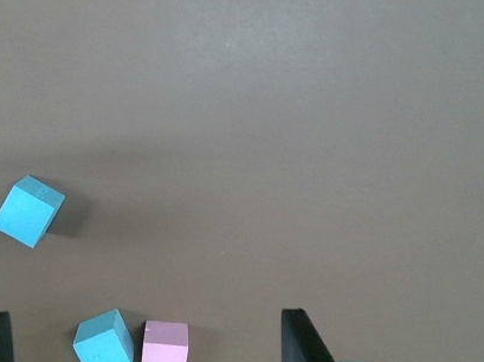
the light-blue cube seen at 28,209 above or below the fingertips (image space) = above
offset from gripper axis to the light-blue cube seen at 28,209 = left by 0.169 m and down by 0.061 m
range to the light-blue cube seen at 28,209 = 0.565 m
